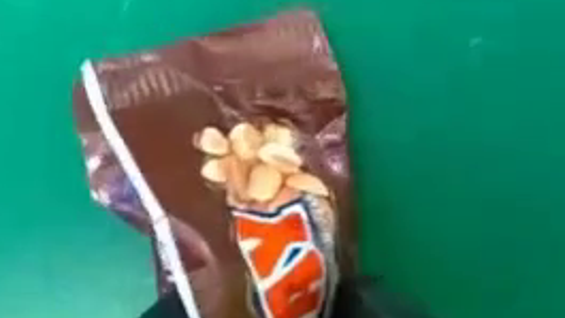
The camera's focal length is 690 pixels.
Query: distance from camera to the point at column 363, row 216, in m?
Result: From where the picture was taken, the point at column 363, row 216 is about 0.109 meters away.
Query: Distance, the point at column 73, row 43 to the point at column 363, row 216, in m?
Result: A string stretched from the point at column 73, row 43 to the point at column 363, row 216 would measure 0.057 meters.
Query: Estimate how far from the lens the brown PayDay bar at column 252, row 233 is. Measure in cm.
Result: Looking through the camera, the brown PayDay bar at column 252, row 233 is about 9.3 centimeters away.
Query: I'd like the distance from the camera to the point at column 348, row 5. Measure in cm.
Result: The point at column 348, row 5 has a depth from the camera of 10.5 centimeters.
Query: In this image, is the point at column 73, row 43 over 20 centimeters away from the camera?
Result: No.
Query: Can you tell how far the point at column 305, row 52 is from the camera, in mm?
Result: The depth of the point at column 305, row 52 is 103 millimeters.
